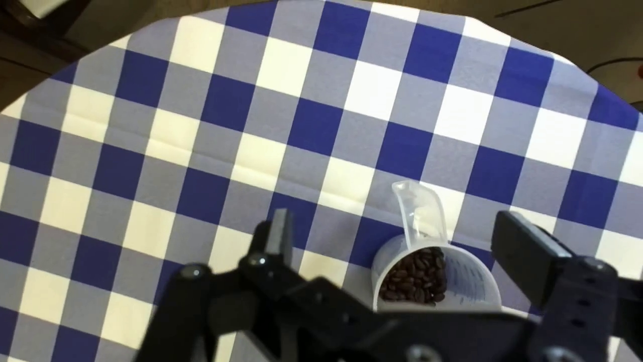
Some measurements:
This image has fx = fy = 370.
* **distance from camera to the jar at pixel (469,276) (inches):** 11
* **distance from camera to the point at (485,328) (inches):** 4
* **distance from camera to the point at (529,197) (inches):** 13
* **distance from camera to the point at (79,14) (inches):** 27
* **distance from camera to the point at (171,92) (inches):** 13
* **distance from camera to the point at (536,182) (inches):** 13
* **the point at (265,183) range from camera (inches):** 13
* **distance from camera to the point at (457,187) (inches):** 13
